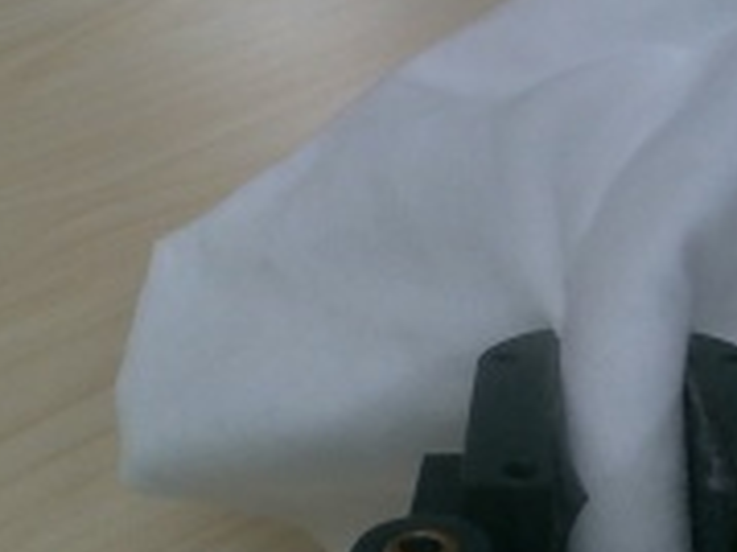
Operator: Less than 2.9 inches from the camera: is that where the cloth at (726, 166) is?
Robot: no
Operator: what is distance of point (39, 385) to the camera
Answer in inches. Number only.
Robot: 8.9
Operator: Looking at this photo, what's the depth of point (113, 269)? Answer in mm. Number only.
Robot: 245
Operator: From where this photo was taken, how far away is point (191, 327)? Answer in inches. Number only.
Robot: 6.0
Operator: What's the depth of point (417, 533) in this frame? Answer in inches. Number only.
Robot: 2.8
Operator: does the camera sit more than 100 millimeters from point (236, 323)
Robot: yes
